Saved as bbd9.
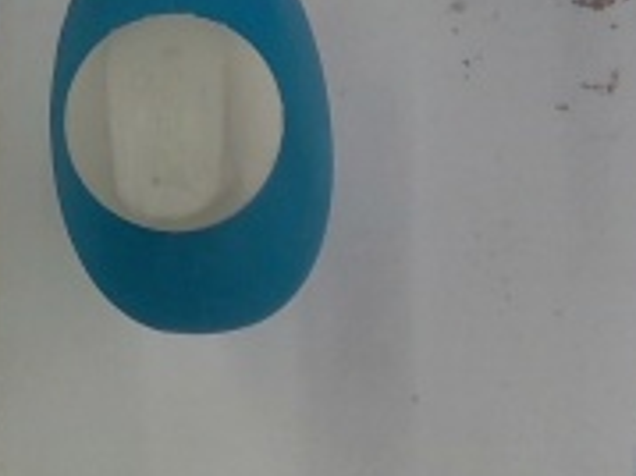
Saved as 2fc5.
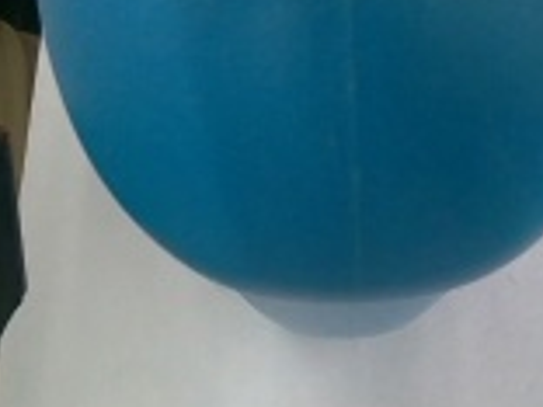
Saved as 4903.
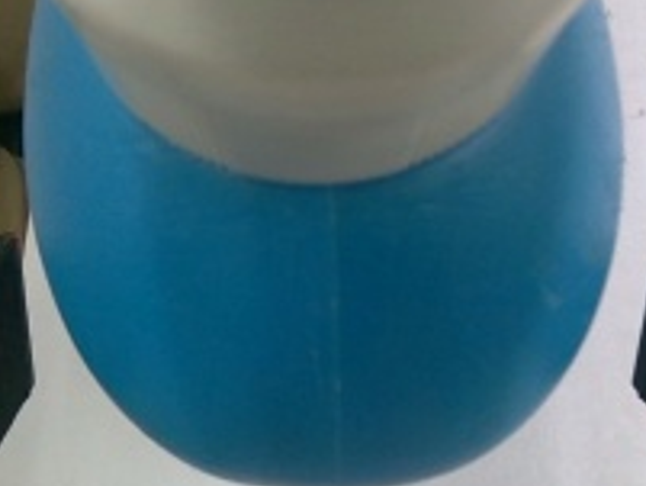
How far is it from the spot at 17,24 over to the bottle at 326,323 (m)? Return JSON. {"estimate_m": 0.411}
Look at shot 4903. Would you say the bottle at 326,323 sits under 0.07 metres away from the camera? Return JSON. {"estimate": true}
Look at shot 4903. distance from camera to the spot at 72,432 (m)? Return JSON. {"estimate_m": 0.209}
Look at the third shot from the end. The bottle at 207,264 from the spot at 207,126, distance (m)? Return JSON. {"estimate_m": 0.034}
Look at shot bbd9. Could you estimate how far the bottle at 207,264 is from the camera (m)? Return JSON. {"estimate_m": 0.134}
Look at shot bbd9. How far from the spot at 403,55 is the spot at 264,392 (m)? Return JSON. {"estimate_m": 0.146}
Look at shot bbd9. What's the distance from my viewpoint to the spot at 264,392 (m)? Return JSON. {"estimate_m": 0.306}
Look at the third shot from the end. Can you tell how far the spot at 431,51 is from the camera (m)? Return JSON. {"estimate_m": 0.314}
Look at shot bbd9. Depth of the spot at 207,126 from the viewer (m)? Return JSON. {"estimate_m": 0.106}
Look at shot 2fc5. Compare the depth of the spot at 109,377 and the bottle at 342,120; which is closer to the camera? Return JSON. {"estimate": "bottle at 342,120"}
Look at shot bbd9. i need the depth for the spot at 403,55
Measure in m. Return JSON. {"estimate_m": 0.313}
